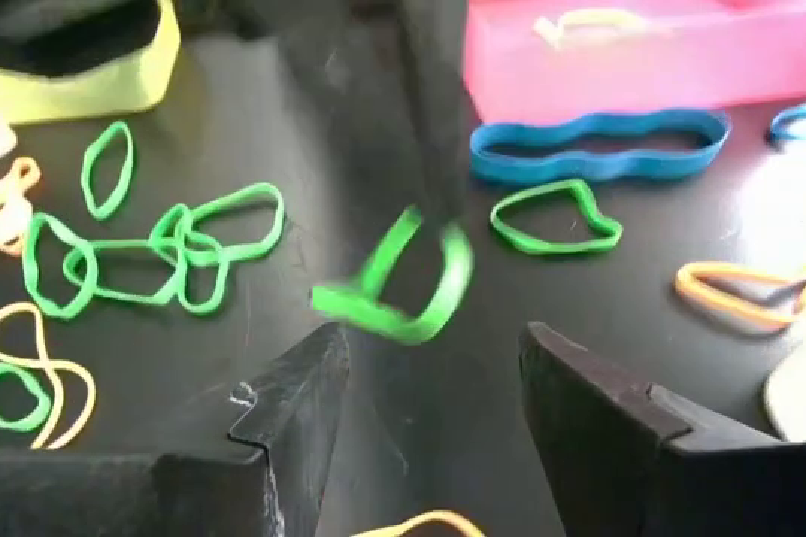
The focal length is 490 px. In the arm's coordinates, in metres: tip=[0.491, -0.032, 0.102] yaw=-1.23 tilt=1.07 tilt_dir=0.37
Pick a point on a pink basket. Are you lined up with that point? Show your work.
Pink basket: pixel (720, 52)
Spot straight below the gripper: (438, 486)
Error right in the picture ≈ 0.180 m
Error up in the picture ≈ 0.224 m
Picture right, in the arm's axes = (cos(yaw), sin(yaw)) = (cos(-1.23), sin(-1.23)) = (0.334, -0.942)
Picture up, in the arm's axes = (-sin(yaw), cos(yaw)) = (0.942, 0.334)
Move = error right × picture right + error up × picture up = 0.180 × (0.334, -0.942) + 0.224 × (0.942, 0.334) = (0.271, -0.095) m
New position = tip + move = (0.491, -0.032) + (0.271, -0.095) = (0.762, -0.127) m
Length of the move = √(0.271² + (-0.095)²) = 0.287 m
Lined up (within 0.02 m)? 0.287 ≥ 0.02, so no
